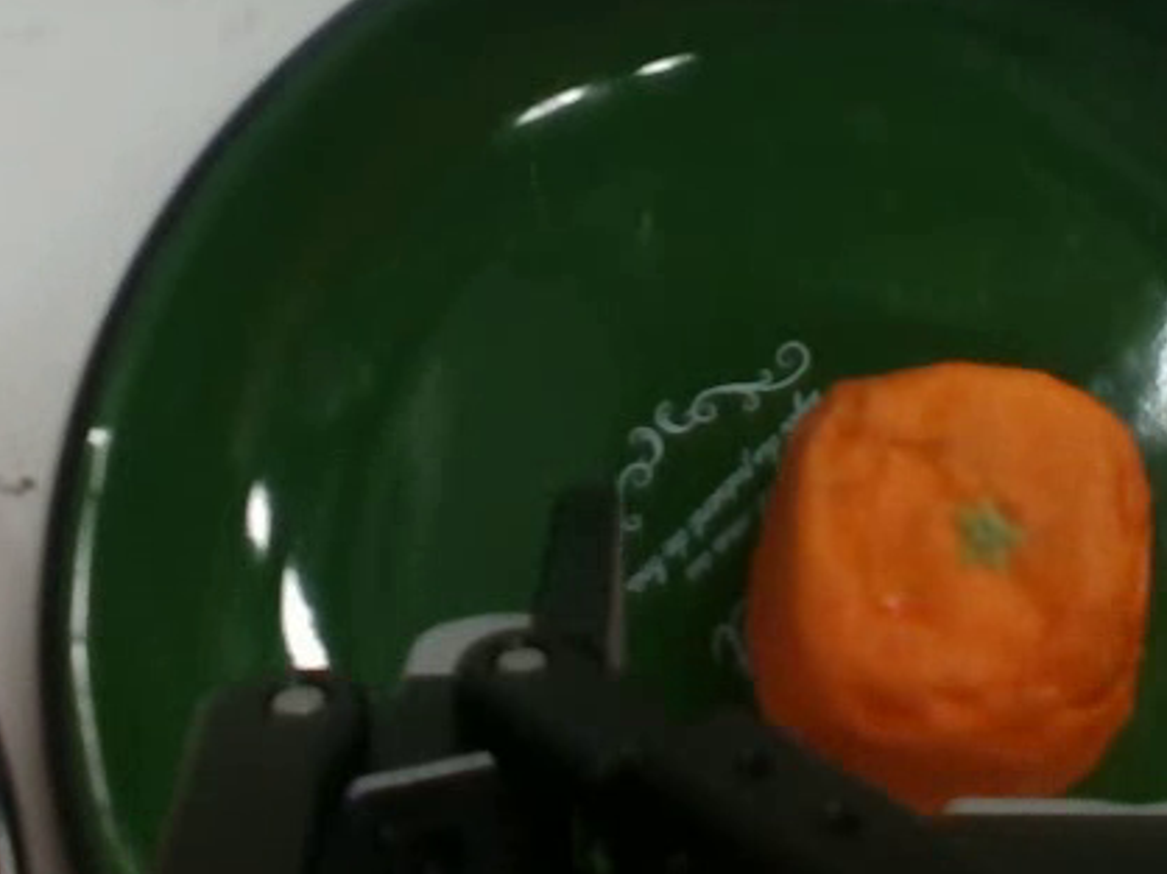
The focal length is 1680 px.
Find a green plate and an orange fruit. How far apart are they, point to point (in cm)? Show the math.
Green plate: pixel (738, 154), depth ~ 28.2 cm
Orange fruit: pixel (950, 596), depth ~ 21.2 cm
Gap across the image ~ 6.4 cm
Depth gap = 28.2 - 21.2 = 7.0 cm
Distance = sqrt(gap across the image**2 + depth gap**2) = sqrt(6.4**2 + 7.0**2) = 9.5 cm
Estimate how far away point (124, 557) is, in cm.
24.4
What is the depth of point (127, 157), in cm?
29.8
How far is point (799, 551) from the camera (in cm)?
21.8
